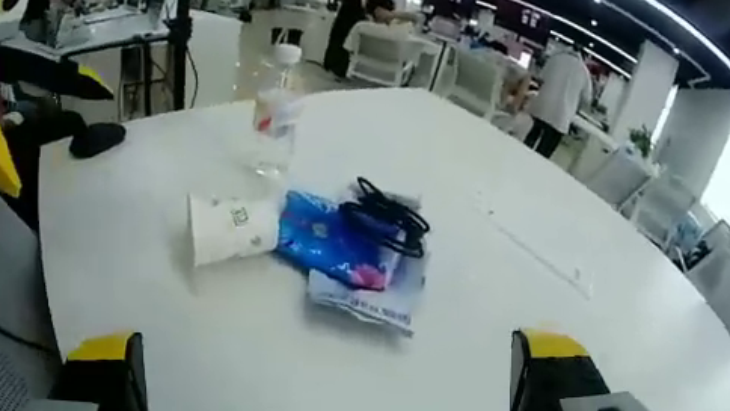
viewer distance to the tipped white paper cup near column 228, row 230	27 centimetres
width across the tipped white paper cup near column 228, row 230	5 centimetres
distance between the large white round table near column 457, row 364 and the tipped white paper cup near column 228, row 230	25 centimetres
